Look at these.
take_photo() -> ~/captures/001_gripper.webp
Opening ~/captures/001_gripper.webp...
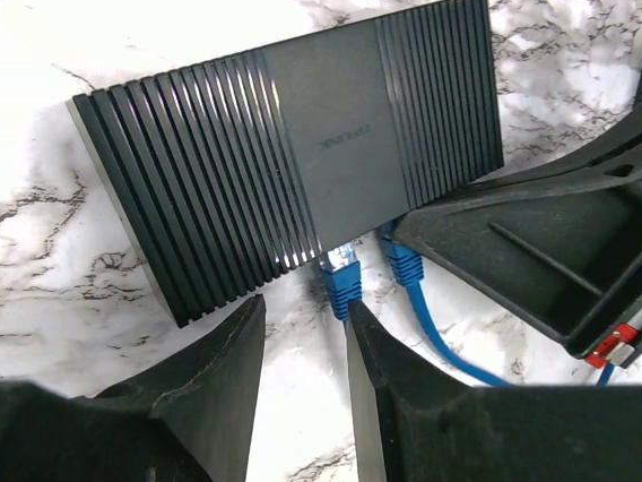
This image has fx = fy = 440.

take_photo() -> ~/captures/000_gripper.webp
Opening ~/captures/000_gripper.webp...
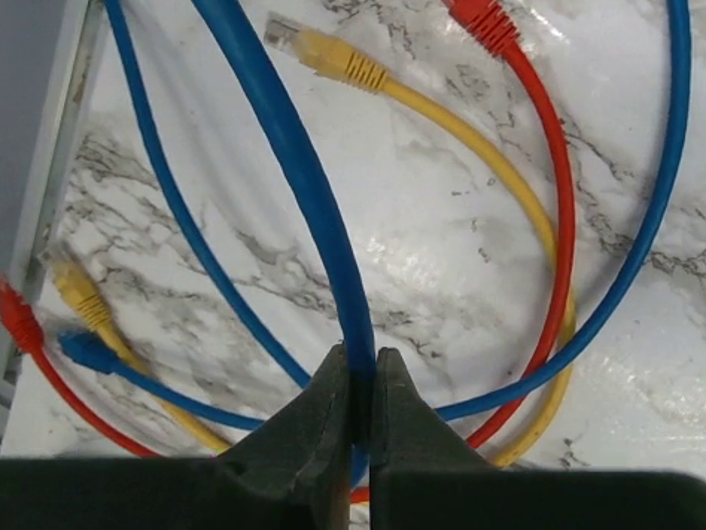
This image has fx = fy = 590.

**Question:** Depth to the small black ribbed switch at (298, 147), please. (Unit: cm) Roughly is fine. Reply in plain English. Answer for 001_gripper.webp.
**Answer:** Measured from the camera, the small black ribbed switch at (298, 147) is 13 cm away.

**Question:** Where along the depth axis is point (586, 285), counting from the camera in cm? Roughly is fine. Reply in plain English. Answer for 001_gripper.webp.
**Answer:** The distance between the camera and point (586, 285) comes out to 16 cm.

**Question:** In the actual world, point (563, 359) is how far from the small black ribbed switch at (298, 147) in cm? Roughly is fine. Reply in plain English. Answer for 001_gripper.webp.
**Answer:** Straight-line distance, point (563, 359) to the small black ribbed switch at (298, 147): 25 cm.

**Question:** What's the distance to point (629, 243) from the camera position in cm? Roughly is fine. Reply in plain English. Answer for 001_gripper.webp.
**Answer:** The estimated depth of point (629, 243) from the camera is 16 cm.

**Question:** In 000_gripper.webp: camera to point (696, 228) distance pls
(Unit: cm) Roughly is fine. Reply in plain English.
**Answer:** The distance between the camera and point (696, 228) comes out to 20 cm.

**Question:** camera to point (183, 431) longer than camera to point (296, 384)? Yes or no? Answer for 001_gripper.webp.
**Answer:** no

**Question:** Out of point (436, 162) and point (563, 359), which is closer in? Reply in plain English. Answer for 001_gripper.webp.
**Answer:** Between point (436, 162) and point (563, 359), the one that comes first in depth is point (436, 162).

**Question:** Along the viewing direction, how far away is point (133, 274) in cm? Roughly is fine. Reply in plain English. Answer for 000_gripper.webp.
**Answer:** Point (133, 274) sits 28 cm from the camera.

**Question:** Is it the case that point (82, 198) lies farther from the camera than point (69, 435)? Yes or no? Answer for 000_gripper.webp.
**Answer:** no

